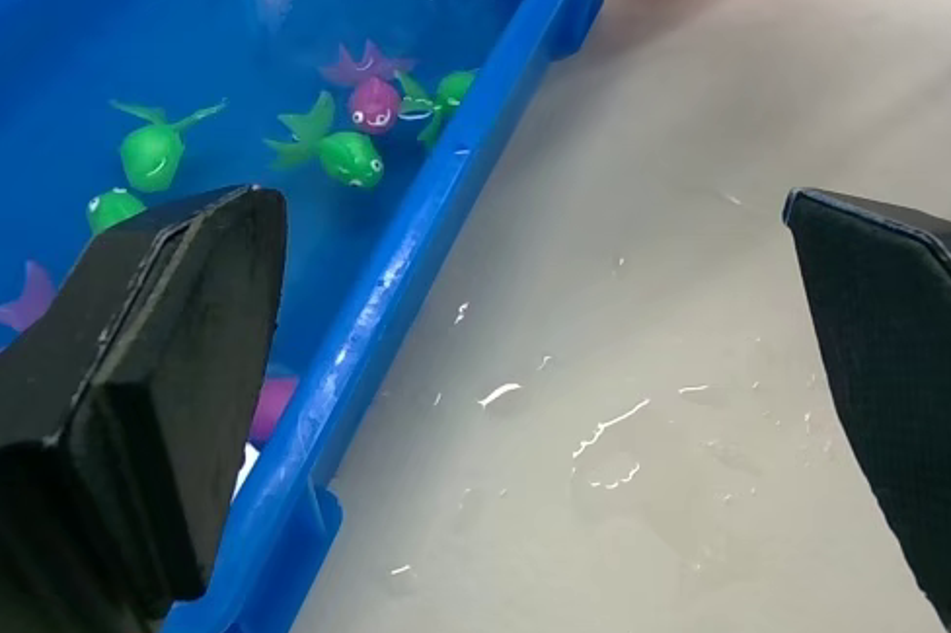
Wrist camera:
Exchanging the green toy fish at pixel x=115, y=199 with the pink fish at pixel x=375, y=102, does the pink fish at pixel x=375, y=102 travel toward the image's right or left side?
left
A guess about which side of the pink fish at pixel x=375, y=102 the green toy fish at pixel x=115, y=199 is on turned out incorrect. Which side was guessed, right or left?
right
